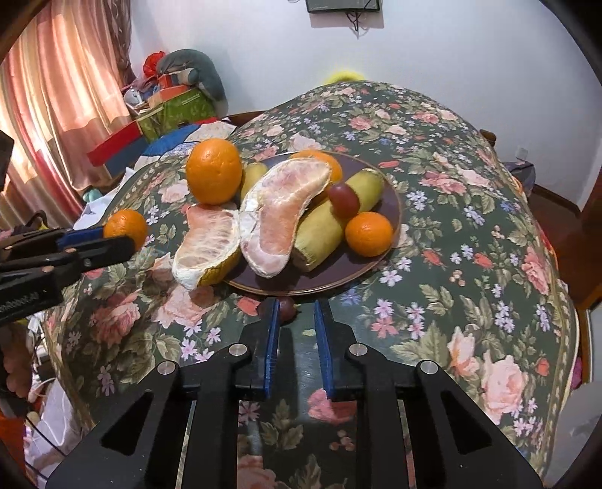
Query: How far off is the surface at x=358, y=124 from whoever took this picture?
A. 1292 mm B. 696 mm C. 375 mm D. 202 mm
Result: C. 375 mm
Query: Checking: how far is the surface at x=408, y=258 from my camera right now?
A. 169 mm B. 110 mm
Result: A. 169 mm
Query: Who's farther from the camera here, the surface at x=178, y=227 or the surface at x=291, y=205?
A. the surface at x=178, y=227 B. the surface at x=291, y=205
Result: A. the surface at x=178, y=227
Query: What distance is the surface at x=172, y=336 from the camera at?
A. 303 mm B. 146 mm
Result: B. 146 mm
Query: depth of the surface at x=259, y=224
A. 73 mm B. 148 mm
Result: B. 148 mm
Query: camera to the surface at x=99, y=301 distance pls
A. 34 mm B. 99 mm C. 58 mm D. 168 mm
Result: D. 168 mm
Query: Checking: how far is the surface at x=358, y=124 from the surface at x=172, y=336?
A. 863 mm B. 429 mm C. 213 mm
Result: B. 429 mm
